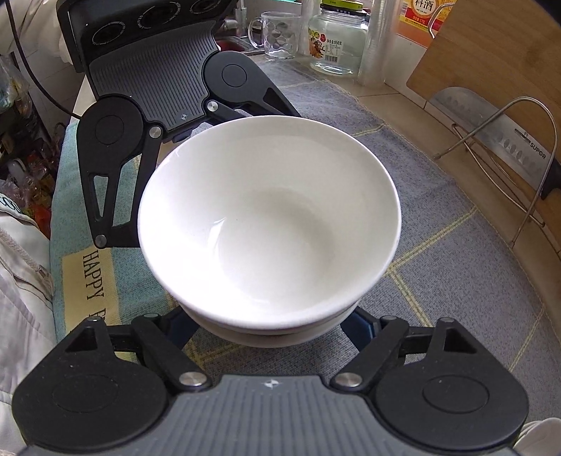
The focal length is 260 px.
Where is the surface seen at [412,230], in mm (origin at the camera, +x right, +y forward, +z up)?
(119, 216, -1)

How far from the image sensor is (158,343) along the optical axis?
70 mm

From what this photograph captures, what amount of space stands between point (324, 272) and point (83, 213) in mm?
233

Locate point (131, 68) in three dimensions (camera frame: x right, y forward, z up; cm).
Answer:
(-8.6, 11.7, 9.6)

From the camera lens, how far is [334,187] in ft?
0.421

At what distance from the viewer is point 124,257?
185 mm

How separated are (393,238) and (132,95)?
15.3 centimetres

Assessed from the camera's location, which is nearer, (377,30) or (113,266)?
(113,266)

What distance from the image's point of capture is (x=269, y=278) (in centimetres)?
12.4

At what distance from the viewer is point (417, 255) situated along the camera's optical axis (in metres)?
0.201

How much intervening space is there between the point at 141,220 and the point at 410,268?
19.2cm

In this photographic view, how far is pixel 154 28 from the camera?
11.2 cm

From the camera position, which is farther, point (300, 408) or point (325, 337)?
point (325, 337)

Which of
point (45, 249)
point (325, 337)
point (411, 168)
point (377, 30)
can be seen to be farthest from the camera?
point (377, 30)

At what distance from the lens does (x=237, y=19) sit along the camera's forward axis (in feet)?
1.758

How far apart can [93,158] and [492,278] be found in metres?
0.329

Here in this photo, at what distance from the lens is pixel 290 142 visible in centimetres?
12.9

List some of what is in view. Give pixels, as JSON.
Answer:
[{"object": "glass mug", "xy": [277, 34]}, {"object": "cleaver", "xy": [511, 147]}]
